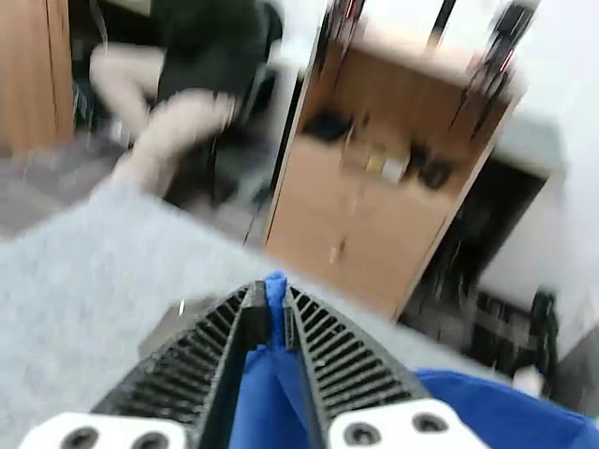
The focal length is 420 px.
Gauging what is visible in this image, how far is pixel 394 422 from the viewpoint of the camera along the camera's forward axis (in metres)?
0.073

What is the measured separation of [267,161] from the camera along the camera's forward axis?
2.232 metres

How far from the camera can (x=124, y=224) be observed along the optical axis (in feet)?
2.402

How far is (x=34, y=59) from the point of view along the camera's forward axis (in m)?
1.682

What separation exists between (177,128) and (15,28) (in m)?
0.743

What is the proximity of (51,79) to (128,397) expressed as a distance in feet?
6.684

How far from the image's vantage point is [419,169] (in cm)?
124.0

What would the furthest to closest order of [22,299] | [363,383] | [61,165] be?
[61,165] > [22,299] > [363,383]

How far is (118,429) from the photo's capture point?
0.070 metres

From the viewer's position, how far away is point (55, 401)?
1.498 ft

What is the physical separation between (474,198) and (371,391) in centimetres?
152.3

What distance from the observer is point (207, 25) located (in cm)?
147.2

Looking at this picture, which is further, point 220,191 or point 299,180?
point 220,191

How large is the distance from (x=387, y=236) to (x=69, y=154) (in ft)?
4.975

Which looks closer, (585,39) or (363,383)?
(363,383)

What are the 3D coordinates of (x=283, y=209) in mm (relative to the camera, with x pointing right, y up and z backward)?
(-15, 33, -1371)

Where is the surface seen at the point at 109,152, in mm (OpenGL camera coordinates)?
(-852, 320, -2037)

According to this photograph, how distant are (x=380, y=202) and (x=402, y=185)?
77 millimetres

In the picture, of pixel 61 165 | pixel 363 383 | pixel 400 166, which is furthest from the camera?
pixel 61 165

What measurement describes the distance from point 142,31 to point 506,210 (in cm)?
155.3

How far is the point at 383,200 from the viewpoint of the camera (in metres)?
1.209

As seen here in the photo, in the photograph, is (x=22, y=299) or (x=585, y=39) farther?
(x=585, y=39)

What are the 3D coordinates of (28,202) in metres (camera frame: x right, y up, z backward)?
(-0.993, 0.064, -1.639)
